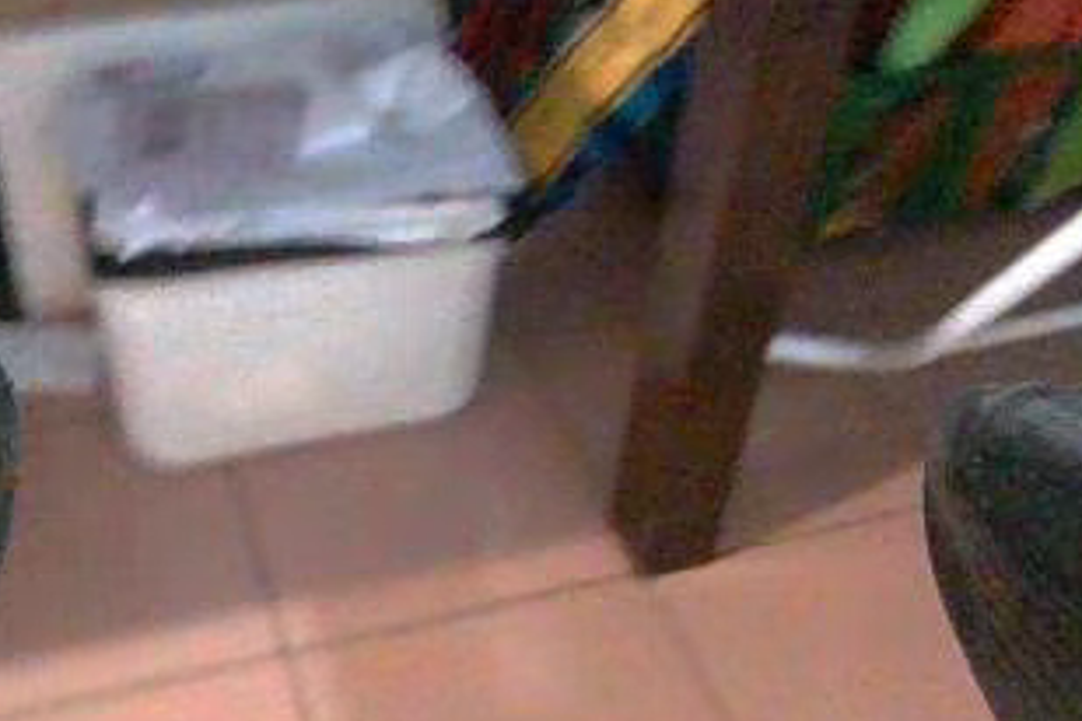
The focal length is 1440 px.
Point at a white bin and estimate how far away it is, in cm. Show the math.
Pixel: (365, 341)
Edge pixels: (115, 377), (484, 336)
Span in pixels = sqrt((484 - 115)^2 + (377 - 336)^2) = 371 px
Actual span ≈ 27.7 cm
Distance from the camera = focal length * actual span / span in pixels = 1440 * 27.7 / 371 = 107.5 cm
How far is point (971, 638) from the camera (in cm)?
9.8
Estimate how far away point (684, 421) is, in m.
0.940
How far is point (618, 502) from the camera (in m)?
1.053
